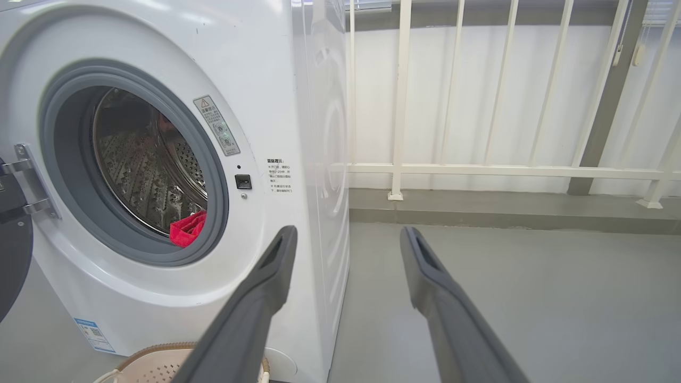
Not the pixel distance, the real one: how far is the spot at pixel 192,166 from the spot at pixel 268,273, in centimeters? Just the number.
87.3
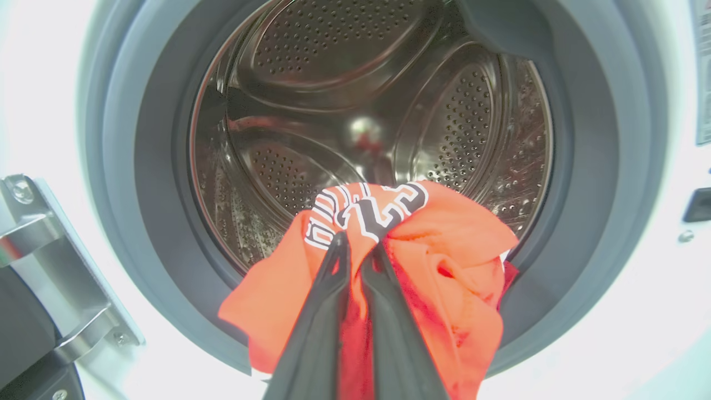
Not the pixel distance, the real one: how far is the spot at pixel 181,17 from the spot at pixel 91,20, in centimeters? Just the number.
4.4
